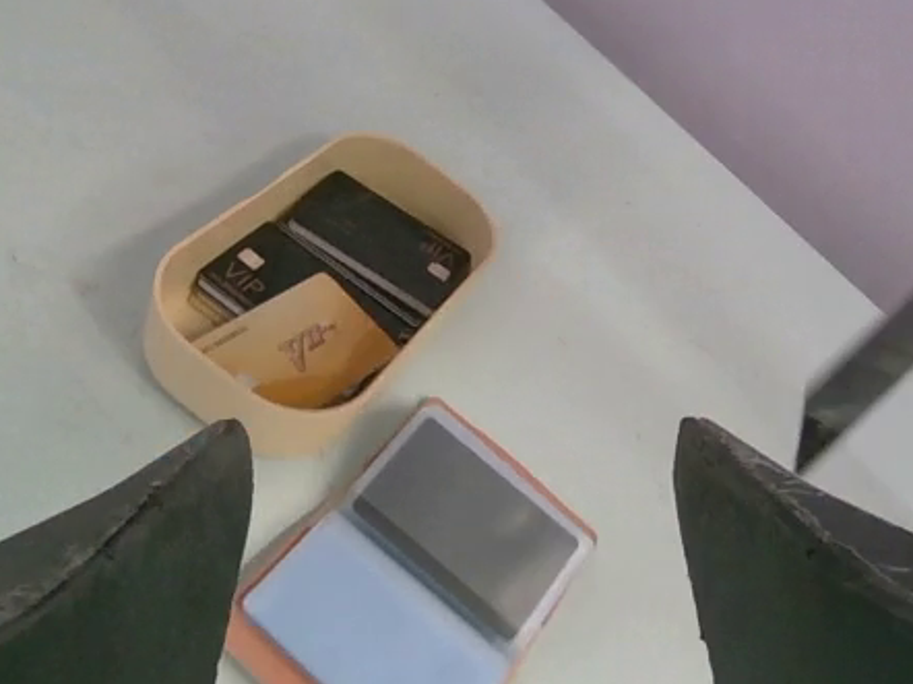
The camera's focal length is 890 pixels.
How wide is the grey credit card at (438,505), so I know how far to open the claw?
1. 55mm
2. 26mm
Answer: 1
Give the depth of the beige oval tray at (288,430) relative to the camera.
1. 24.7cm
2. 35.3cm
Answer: 2
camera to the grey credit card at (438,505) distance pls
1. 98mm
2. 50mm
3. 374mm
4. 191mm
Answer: 3
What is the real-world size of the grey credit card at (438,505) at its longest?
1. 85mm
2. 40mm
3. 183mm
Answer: 1
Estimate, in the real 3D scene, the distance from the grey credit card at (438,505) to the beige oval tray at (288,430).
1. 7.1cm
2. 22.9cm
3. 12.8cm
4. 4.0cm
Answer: 1
